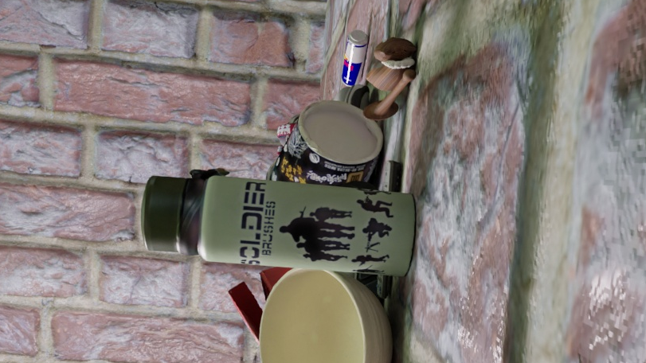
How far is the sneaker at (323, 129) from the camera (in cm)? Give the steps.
Opposite edges: (277, 133), (381, 133)
Physical size parallel to the image plane ≈ 14.9 cm
Apparent size = 381 - 277 = 104 px
Focal length ≈ 730 px
Distance from the camera = focal length * physical size / apparent size = 730 * 14.9 / 104 = 104.6 cm
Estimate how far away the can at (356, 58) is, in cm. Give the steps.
Opposite edges: (359, 30), (349, 86)
Physical size parallel to the image plane ≈ 9.2 cm
Apparent size = sqrt((359 - 349)^2 + (86 - 30)^2) = 57 px
Distance from the camera = focal length * physical size / apparent size = 730 * 9.2 / 57 = 117.8 cm
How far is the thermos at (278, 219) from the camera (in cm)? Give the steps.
Opposite edges: (141, 210), (416, 233)
Physical size parallel to the image plane ≈ 24.2 cm
Apparent size = sqrt((416 - 141)^2 + (233 - 210)^2) = 276 px
Distance from the camera = focal length * physical size / apparent size = 730 * 24.2 / 276 = 64.0 cm
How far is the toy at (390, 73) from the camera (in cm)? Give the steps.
Opposite edges: (402, 38), (379, 120)
Physical size parallel to the image plane ≈ 8.3 cm
Apparent size = sqrt((402 - 379)^2 + (120 - 38)^2) = 85 px
Distance from the camera = focal length * physical size / apparent size = 730 * 8.3 / 85 = 71.3 cm
